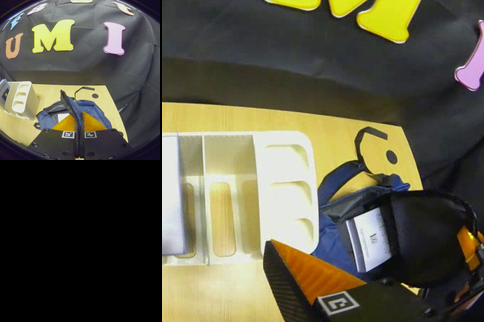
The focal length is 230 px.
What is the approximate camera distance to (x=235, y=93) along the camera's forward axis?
1.755ft

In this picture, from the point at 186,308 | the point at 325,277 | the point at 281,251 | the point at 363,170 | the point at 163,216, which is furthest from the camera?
the point at 363,170

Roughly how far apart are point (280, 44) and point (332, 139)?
0.358 meters

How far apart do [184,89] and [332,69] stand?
1.259ft

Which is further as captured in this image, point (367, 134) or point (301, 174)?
point (367, 134)

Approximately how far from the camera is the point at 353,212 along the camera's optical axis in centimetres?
55.8

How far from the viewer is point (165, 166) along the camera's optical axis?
0.219 meters

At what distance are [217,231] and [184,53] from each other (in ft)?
1.468

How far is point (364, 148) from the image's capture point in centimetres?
75.1

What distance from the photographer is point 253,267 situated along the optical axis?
41.5 cm

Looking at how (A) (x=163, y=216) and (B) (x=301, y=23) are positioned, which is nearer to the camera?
(A) (x=163, y=216)

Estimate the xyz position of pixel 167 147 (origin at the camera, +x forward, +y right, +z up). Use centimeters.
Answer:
(22.7, -18.7, 1.9)

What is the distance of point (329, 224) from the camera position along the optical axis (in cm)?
50.8

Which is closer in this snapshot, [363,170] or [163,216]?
[163,216]

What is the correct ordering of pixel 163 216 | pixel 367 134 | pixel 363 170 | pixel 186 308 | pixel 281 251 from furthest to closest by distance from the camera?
pixel 367 134 > pixel 363 170 > pixel 186 308 > pixel 163 216 > pixel 281 251

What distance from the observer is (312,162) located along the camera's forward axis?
0.388m

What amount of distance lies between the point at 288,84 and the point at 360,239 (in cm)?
47.2

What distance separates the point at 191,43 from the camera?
34.9 centimetres

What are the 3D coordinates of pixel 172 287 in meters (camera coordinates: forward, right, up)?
(0.313, -0.255, -0.302)

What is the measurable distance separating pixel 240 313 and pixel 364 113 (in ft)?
2.366

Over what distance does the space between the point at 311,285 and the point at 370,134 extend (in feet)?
2.435

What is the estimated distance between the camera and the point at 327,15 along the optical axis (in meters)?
0.377

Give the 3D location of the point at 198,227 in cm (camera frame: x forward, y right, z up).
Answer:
(38.8, -23.7, -15.9)
